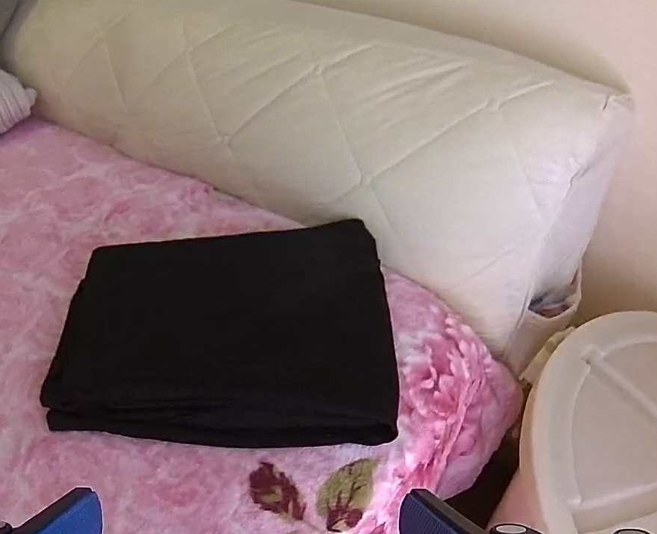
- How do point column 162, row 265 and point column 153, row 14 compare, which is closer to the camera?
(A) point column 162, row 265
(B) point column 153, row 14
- (A)
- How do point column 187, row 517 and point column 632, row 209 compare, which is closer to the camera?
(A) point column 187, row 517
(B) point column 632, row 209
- (A)
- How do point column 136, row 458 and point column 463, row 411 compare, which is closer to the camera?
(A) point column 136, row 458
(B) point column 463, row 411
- (A)
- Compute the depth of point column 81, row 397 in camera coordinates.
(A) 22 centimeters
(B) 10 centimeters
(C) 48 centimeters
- (C)
